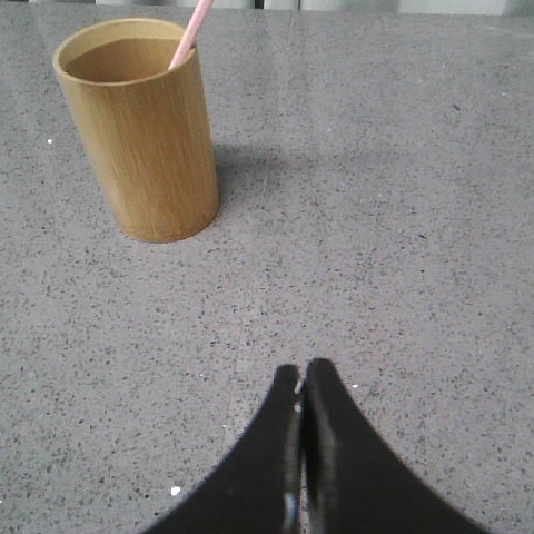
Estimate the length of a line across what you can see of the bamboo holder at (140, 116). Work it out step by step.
True size ≈ 7.8 cm
Edge pixels: (87, 151), (205, 106)
Apparent size = √((205 − 87)² + (151 − 106)²) = 126 px
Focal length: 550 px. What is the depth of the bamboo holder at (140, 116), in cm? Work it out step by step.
Distance from the camera = focal length × true size ÷ apparent size = 550 × 7.8 ÷ 126 = 34.0 cm
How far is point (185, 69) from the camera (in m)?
0.314
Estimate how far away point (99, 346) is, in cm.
33.9
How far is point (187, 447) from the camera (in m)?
0.297
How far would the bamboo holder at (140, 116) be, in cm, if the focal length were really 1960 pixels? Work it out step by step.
Distance from the camera = focal length × true size ÷ apparent size = 1960 × 7.8 ÷ 126 = 121.3 cm
